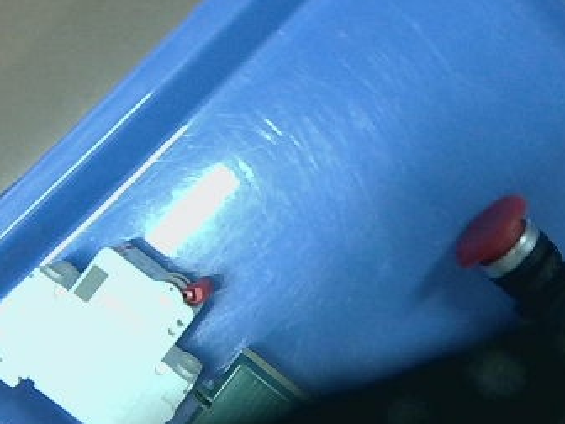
Q: What distance is there between point x=167, y=9 and point x=532, y=189 in cm?
A: Roughly 17.2 centimetres.
Q: How far is point x=364, y=159 away from point x=488, y=246 in cm?
A: It comes to 6.5 centimetres.
Q: Tell me the distance between point x=525, y=179 and point x=177, y=96. [cm]
A: Looks like 15.0 centimetres.
Q: Along the viewing direction, how far away is point x=153, y=42 in cm?
A: Around 32.8 centimetres.
Q: From where this photo was taken, how far away is point x=167, y=9 in cm?
A: Roughly 32.8 centimetres from the viewpoint.
